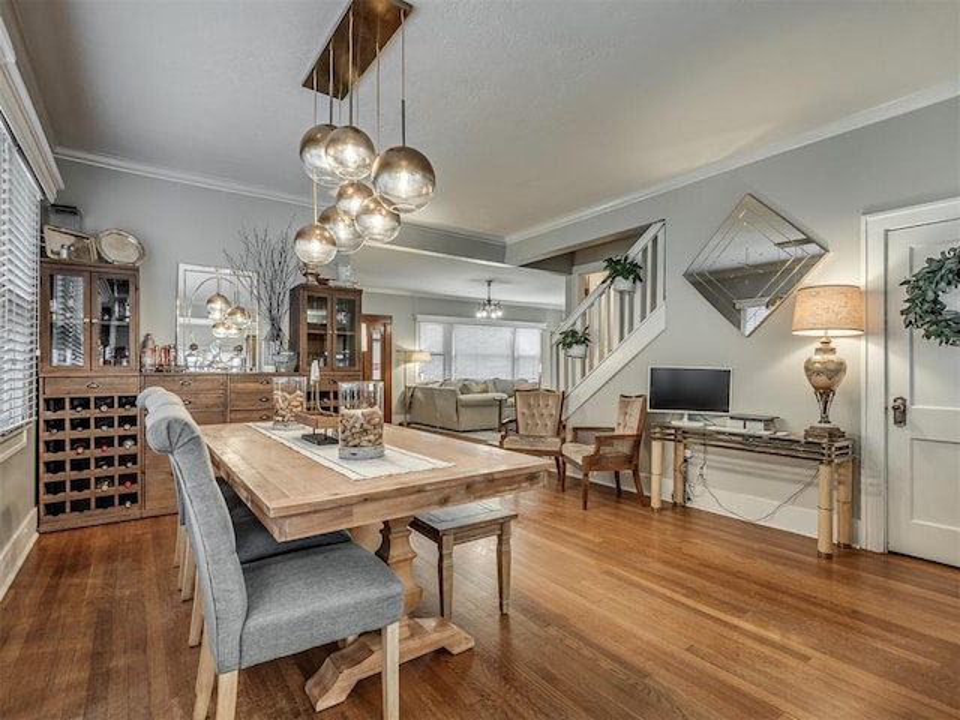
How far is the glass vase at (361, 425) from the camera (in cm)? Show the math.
Edge pixels: (361, 380), (361, 459)
Physical size ≈ 29.0 cm
Size in pixels = 459 − 380 = 79 px
Focal length ≈ 500 px
Distance = focal length × physical size ÷ size in pixels = 500 × 29.0 ÷ 79 = 183.5 cm
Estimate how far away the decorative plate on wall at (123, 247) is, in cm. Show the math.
Edge pixels: (96, 247), (144, 247)
Physical size ≈ 35.5 cm
Size in pixels = 144 − 96 = 48 px
Distance = focal length × physical size ÷ size in pixels = 500 × 35.5 ÷ 48 = 369.8 cm
